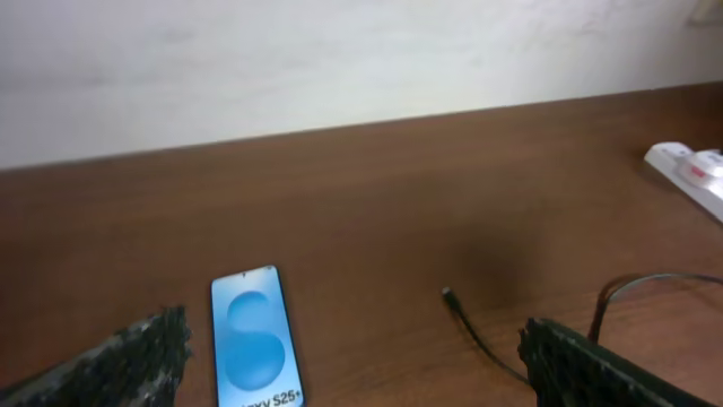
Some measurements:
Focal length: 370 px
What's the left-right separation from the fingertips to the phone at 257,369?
From here, 9.8 cm to the left.
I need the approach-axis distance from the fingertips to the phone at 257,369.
Around 16.9 cm to go.
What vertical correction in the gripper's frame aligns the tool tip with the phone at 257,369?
The gripper should go 21.7 cm down.
